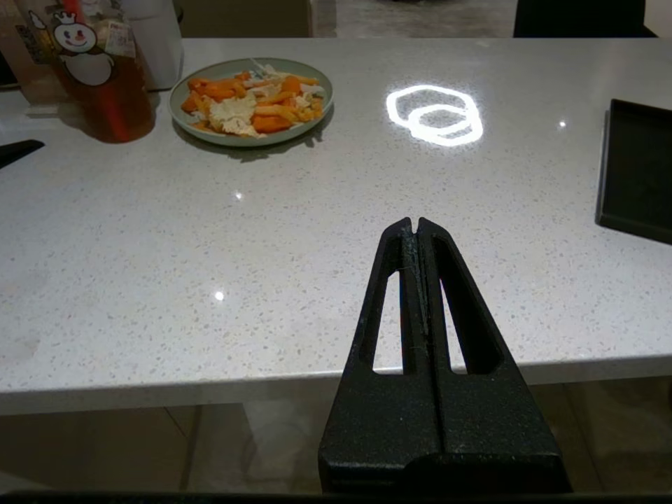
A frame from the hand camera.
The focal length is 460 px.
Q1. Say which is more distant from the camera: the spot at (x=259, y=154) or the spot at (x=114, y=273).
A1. spot at (x=259, y=154)

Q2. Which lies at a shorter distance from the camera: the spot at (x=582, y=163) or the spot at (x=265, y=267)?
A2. spot at (x=265, y=267)

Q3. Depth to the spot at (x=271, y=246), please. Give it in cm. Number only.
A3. 44.2

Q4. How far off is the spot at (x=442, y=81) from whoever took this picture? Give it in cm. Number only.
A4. 66.0

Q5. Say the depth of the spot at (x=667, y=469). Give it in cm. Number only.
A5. 106.7

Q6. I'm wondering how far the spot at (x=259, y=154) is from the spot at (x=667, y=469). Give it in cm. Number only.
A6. 126.3

